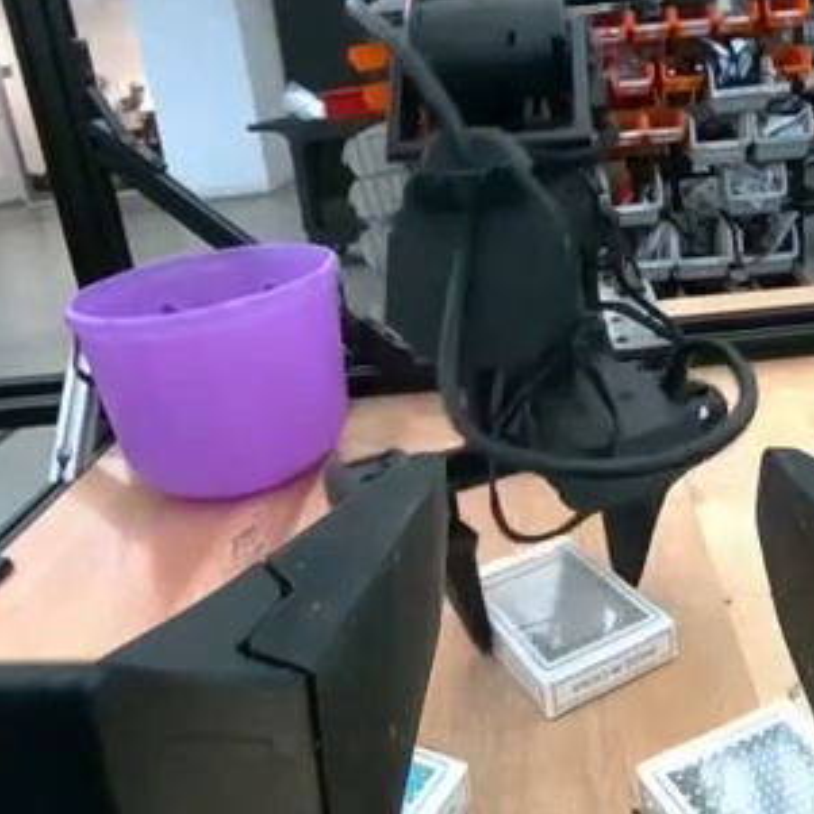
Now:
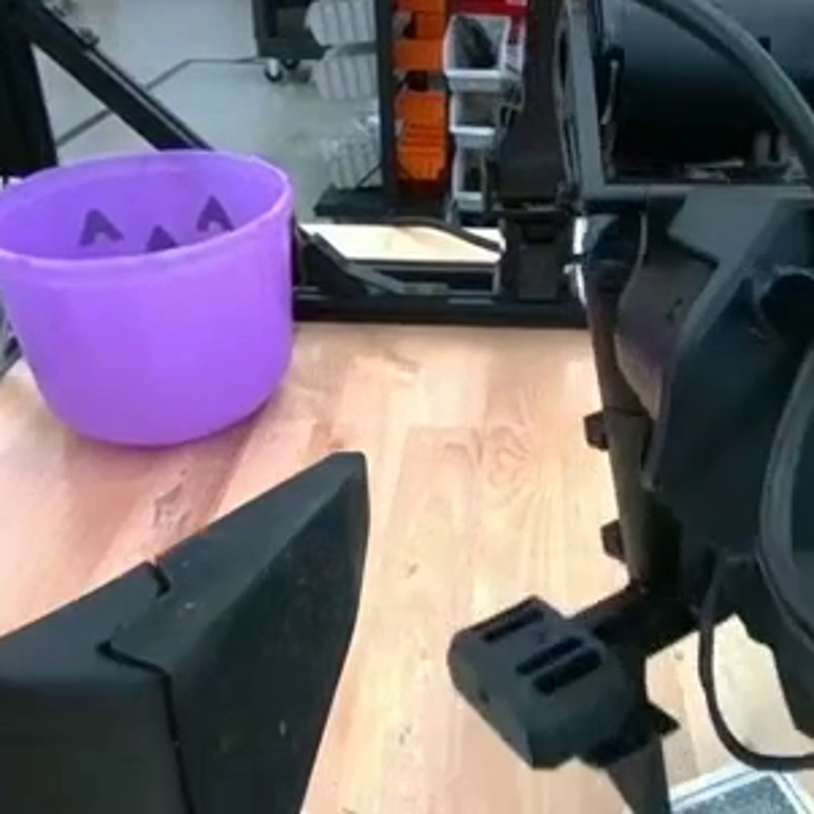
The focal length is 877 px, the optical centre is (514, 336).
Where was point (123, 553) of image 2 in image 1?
[203, 581]
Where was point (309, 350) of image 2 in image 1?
[366, 417]
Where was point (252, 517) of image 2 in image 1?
on the gripper
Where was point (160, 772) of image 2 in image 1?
on the gripper
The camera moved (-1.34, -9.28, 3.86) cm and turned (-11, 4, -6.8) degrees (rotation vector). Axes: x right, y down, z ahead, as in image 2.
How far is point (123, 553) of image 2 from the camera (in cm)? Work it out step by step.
Match in image 1: (203, 581)
Lens distortion: small
Without the rotation = (203, 581) rotated by (11, -4, 6.8) degrees = (126, 370)
Shift in y = 370 - 553 = -183 px
Pixels from centre = 370 - 336 = 34 px
Depth = (focal length × move down - pixels from centre × move ahead) / shift = (877 × (-9.28) - 34 × 3.86) / (-183) = (-8138.56 - 131.24) / (-183) = -8269.8 / (-183) = 45.2 cm
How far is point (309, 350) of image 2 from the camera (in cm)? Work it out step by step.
Match in image 1: (366, 417)
Lens distortion: small
Without the rotation = (366, 417) rotated by (11, -4, 6.8) degrees = (303, 226)
Shift in y = 226 - 350 = -124 px
Pixels from centre = 226 - 336 = -110 px
Depth = (focal length × move down - pixels from centre × move ahead) / shift = (877 × (-9.28) - (-110) × 3.86) / (-124) = (-8138.56 - (-424.6)) / (-124) = -7713.96 / (-124) = 62.2 cm
